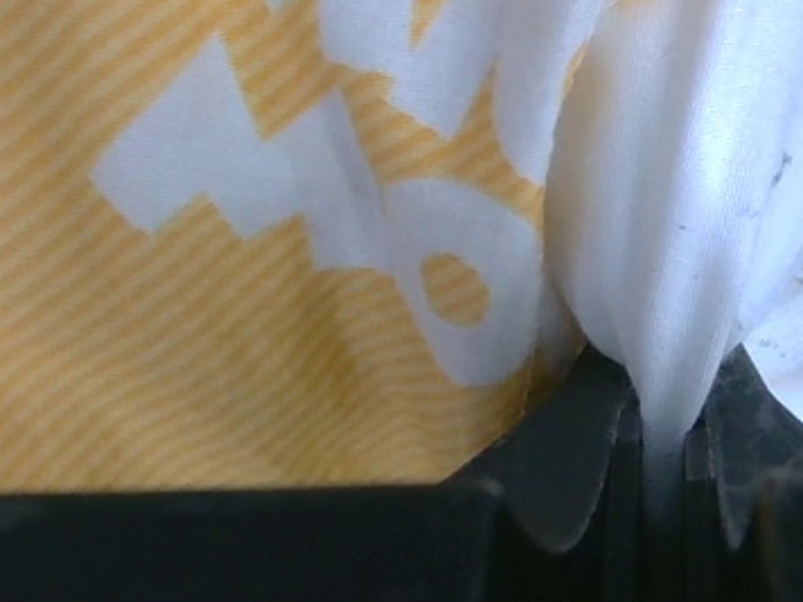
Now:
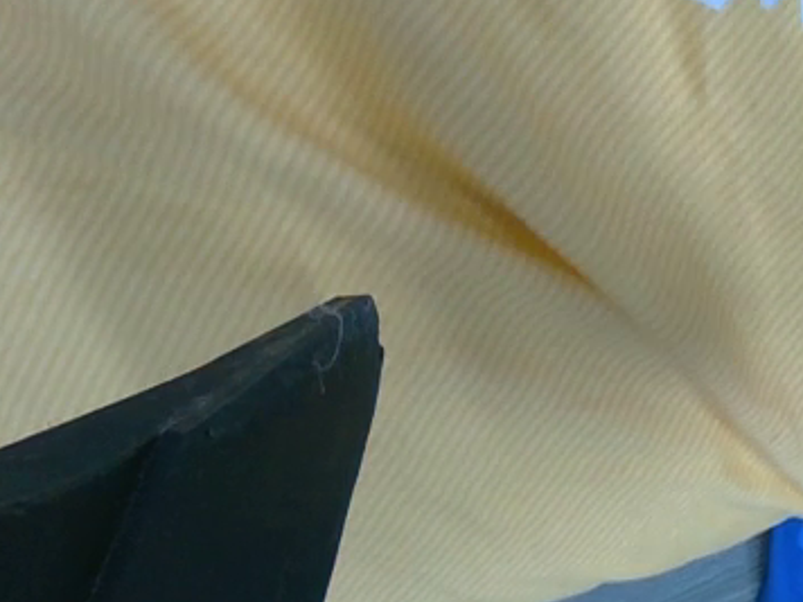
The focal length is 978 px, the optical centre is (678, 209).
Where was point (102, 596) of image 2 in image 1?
on the gripper
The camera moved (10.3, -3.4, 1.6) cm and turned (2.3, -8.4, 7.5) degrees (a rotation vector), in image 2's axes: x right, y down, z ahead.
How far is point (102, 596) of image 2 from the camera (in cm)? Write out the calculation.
Match in image 1: it moves with the camera, so can't triangulate
Depth by eye ~ 7.8 cm
